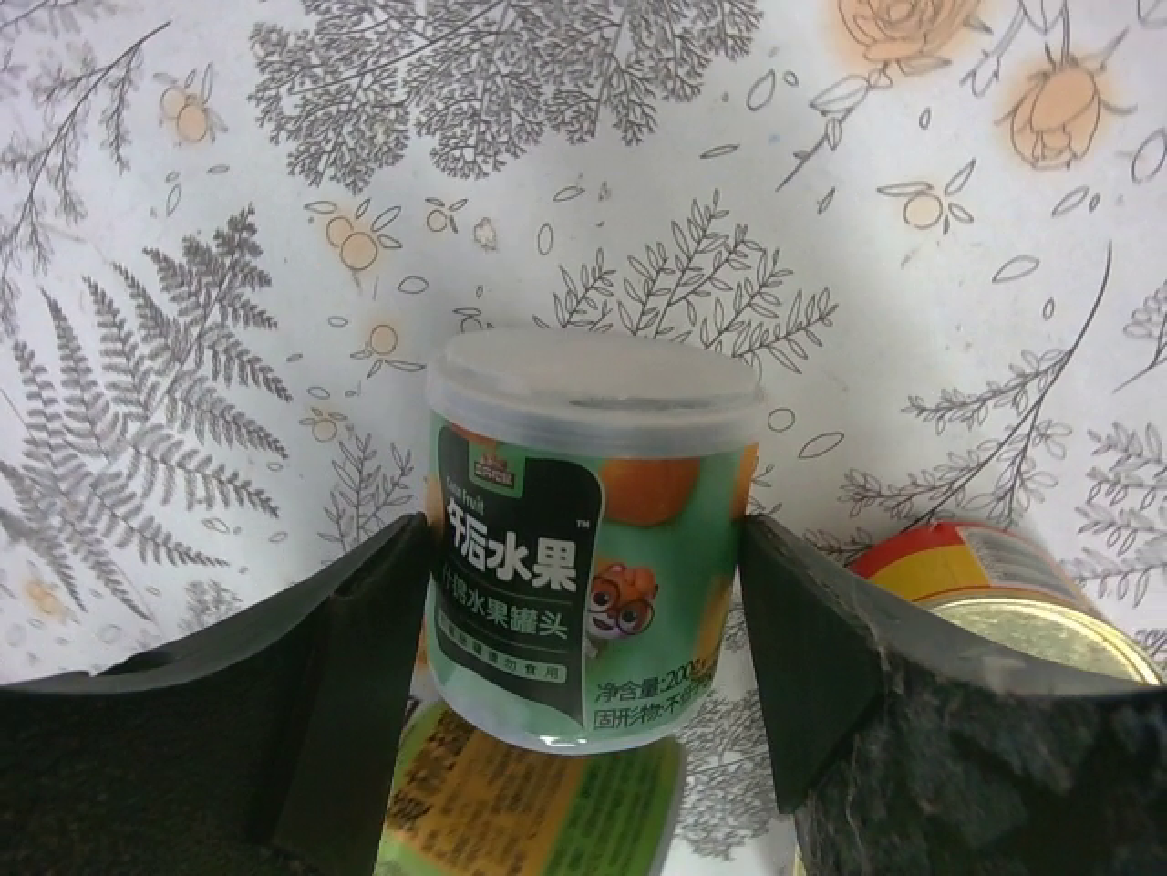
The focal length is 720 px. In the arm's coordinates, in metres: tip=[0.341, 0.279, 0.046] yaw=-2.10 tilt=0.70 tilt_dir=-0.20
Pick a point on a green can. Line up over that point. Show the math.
Green can: pixel (593, 457)
Where the gripper would land: (586, 535)
Gap right in the picture: about 0.008 m
Gap up in the picture: about 0.023 m
Picture right, in the arm's axes = (cos(yaw), sin(yaw)) = (cos(-2.10), sin(-2.10)) = (-0.505, -0.863)
Picture up, in the arm's axes = (-sin(yaw), cos(yaw)) = (0.863, -0.505)
Move = gap right * picture right + gap up * picture up = 0.008 * (-0.505, -0.863) + 0.023 * (0.863, -0.505) = (0.016, -0.019) m
Goal = tip + move = (0.341, 0.279) + (0.016, -0.019) = (0.357, 0.260) m
Distance to move = sqrt(0.016^2 + (-0.019)^2) = 0.025 m
Already lined up (within 0.02 m)? 0.025 >= 0.02, so no
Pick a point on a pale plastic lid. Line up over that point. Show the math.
Pale plastic lid: pixel (586, 393)
Where the gripper would land: (586, 535)
Gap right in the picture: about 0.006 m
Gap up in the picture: about 0.033 m
Picture right, in the arm's axes = (cos(yaw), sin(yaw)) = (cos(-2.10), sin(-2.10)) = (-0.505, -0.863)
Picture up, in the arm's axes = (-sin(yaw), cos(yaw)) = (0.863, -0.505)
Move = gap right * picture right + gap up * picture up = 0.006 * (-0.505, -0.863) + 0.033 * (0.863, -0.505) = (0.025, -0.022) m
Goal = tip + move = (0.341, 0.279) + (0.025, -0.022) = (0.366, 0.257) m
Distance to move = sqrt(0.025^2 + (-0.022)^2) = 0.033 m
Already lined up (within 0.02 m)? 0.033 >= 0.02, so no
